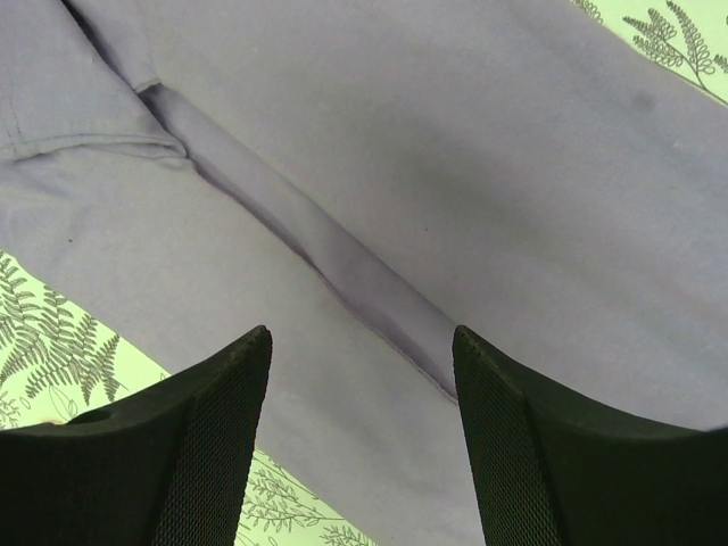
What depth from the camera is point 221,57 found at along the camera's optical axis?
0.20 metres

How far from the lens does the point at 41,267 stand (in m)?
0.23

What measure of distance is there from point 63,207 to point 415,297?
0.18 meters

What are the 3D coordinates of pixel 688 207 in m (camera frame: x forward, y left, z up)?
(0.166, -0.122, 0.027)

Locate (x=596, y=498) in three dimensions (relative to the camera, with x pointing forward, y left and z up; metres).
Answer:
(0.058, -0.031, -0.029)

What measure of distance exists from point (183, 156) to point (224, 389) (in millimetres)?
142

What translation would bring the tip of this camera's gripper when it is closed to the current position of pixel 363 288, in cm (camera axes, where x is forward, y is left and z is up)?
(5.4, -0.1, 1.5)

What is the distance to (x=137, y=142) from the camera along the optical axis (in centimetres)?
20.1

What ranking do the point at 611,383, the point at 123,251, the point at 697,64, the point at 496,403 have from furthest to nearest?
the point at 123,251 > the point at 611,383 > the point at 697,64 > the point at 496,403

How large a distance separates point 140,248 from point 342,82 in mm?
129

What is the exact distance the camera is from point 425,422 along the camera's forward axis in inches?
8.39

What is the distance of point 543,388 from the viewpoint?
92mm

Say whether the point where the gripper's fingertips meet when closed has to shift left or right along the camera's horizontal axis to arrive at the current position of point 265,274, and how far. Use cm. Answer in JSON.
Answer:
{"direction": "left", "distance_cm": 4.6}

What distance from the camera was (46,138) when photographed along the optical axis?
200 mm

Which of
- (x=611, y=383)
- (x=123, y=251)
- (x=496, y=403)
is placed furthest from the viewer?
(x=123, y=251)

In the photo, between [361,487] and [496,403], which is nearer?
[496,403]

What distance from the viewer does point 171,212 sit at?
8.48 inches

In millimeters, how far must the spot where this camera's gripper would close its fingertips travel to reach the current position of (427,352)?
65

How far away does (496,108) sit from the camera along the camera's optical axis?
17.5cm

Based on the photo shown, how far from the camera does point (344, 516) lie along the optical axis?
0.24m

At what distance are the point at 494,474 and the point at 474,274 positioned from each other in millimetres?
102

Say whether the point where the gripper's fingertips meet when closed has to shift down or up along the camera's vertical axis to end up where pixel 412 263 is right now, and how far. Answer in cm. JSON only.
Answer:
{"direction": "up", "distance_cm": 2.6}

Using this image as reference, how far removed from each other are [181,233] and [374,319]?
10.4cm

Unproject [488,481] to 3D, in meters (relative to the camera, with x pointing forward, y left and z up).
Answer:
(0.107, -0.030, -0.049)

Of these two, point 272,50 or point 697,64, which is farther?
point 272,50

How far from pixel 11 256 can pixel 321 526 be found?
0.23 meters

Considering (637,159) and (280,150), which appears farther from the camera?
(280,150)
